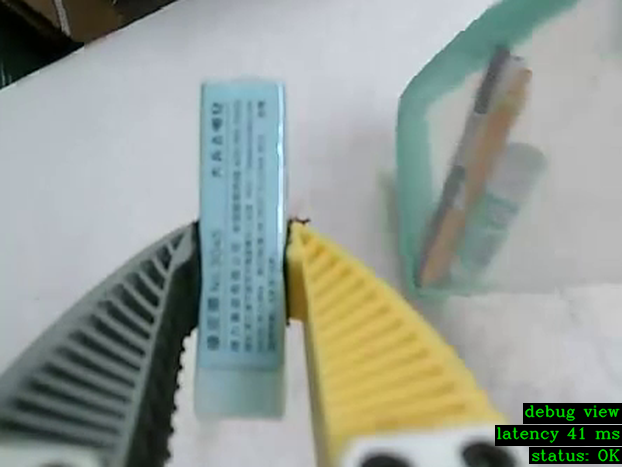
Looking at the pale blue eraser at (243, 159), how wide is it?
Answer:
I'd put it at 0.017 m.
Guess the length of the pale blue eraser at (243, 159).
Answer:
It measures roughly 0.067 m.
